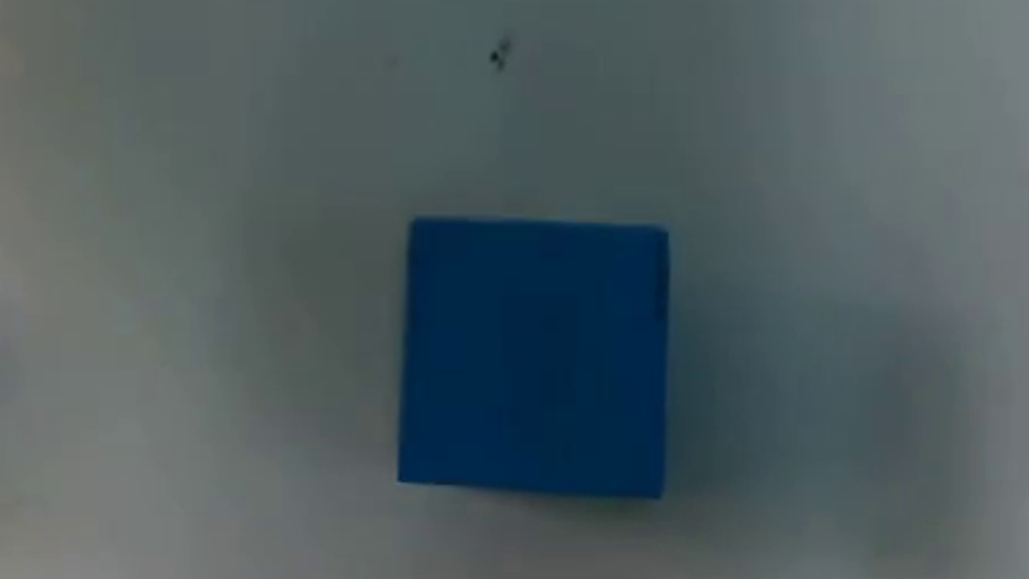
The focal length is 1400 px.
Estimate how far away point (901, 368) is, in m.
0.298
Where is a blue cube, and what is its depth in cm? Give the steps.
Position in the image: (538, 357)
Endpoints: (530, 492), (541, 222)
Apparent size = √((541 − 530)² + (492 − 222)²) = 270 px
True size ≈ 5.1 cm
Depth = focal length × true size ÷ apparent size = 1400 × 5.1 ÷ 270 = 26.4 cm
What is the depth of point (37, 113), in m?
0.332
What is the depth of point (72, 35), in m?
0.333
